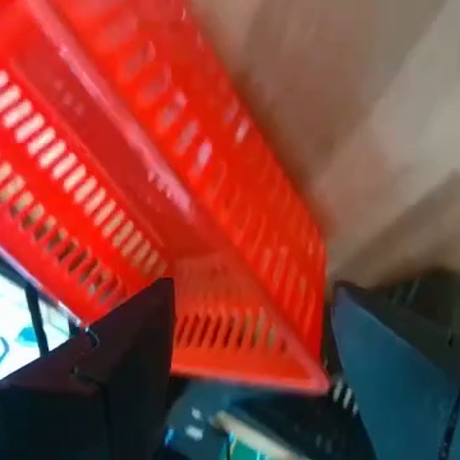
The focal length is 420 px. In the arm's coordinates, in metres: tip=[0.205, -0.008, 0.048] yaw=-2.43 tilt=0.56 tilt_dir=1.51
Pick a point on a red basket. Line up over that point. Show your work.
Red basket: at (56, 104)
Where the gripper would land: (267, 276)
Offset right in the image: about -0.107 m
Offset up in the image: about 0.012 m
Image right, in the arm's axes = (cos(yaw), sin(yaw)) = (cos(-2.43), sin(-2.43)) = (-0.757, -0.653)
Image up, in the arm's axes = (-sin(yaw), cos(yaw)) = (0.653, -0.757)
Move = offset right * image right + offset up * image up = -0.107 * (-0.757, -0.653) + 0.012 * (0.653, -0.757) = (0.089, 0.061) m
New position = tip + move = (0.205, -0.008) + (0.089, 0.061) = (0.294, 0.053) m
Length of the move = sqrt(0.089^2 + 0.061^2) = 0.108 m
Already lined up (within 0.02 m)? 0.108 >= 0.02, so no
